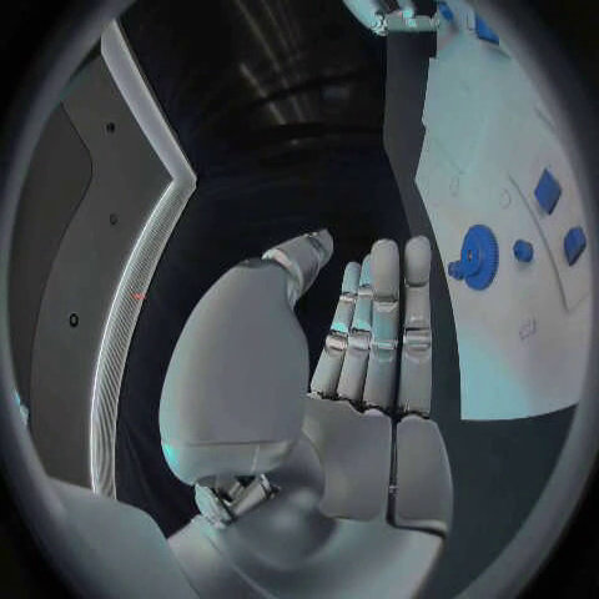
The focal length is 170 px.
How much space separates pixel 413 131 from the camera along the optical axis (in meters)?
0.271

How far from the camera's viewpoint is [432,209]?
0.250 m

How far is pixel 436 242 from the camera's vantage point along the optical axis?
251 mm

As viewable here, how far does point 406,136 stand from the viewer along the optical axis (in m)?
0.324

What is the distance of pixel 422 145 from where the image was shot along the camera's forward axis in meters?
0.244

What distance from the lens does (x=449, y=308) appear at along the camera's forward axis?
207 millimetres

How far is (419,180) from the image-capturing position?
28.6cm

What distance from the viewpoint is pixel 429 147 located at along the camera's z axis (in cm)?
21.3
